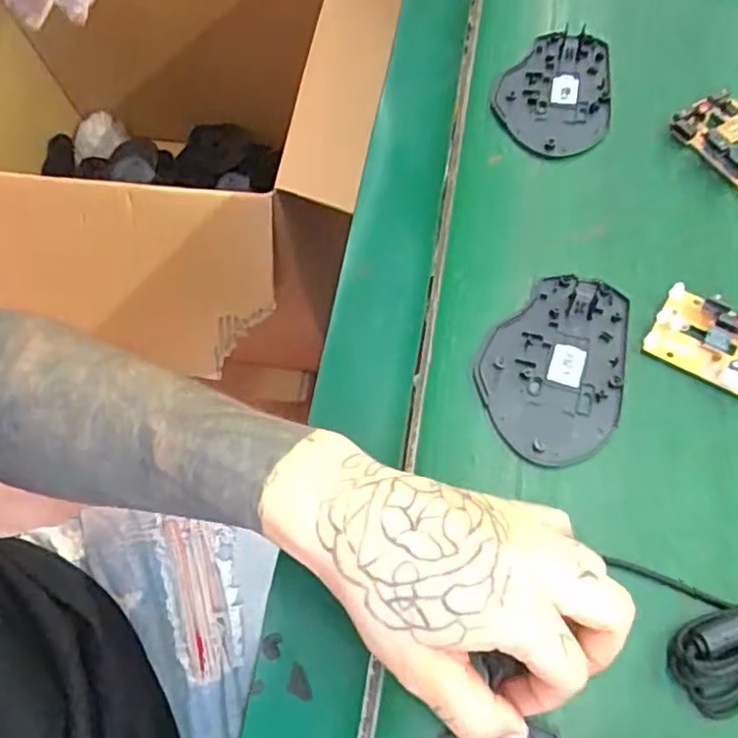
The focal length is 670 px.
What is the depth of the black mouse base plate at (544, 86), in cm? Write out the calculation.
Edges: (551, 31), (551, 159)
Actual size ≈ 8.4 cm
Size in the image = 159 - 31 = 128 px
Depth = focal length * actual size / size in the image = 670 * 8.4 / 128 = 44.0 cm
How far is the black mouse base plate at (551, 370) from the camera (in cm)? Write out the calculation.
Edges: (551, 276), (551, 468)
Actual size ≈ 10.2 cm
Size in the image = 468 - 276 = 192 px
Depth = focal length * actual size / size in the image = 670 * 10.2 / 192 = 35.6 cm
